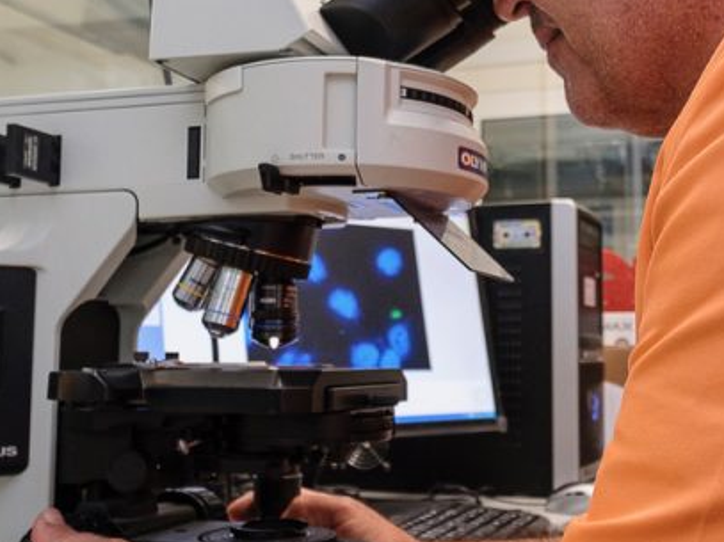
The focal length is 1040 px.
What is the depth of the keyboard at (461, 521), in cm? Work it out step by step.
Endpoints: (365, 499), (558, 527)
Physical size ≈ 25.3 cm
Size in the image = √((558 - 365)² + (527 - 499)²) = 195 px
Depth = focal length × physical size / size in the image = 1040 × 25.3 / 195 = 134.9 cm
